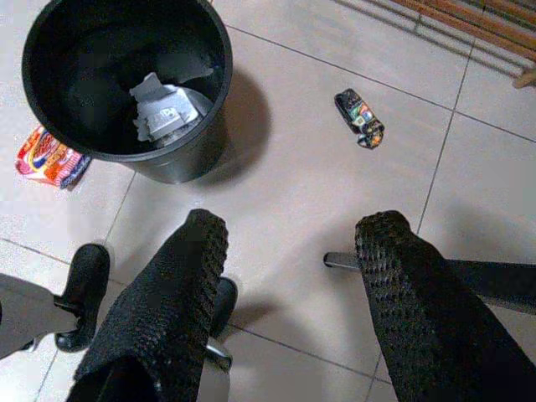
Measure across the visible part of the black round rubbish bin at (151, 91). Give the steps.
Real span: about 24.0 cm
Edges: (25, 91), (227, 91)
Span in the image = 227 - 25 = 202 px
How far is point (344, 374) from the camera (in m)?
0.594
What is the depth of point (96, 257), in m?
0.588
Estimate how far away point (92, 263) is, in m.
0.582
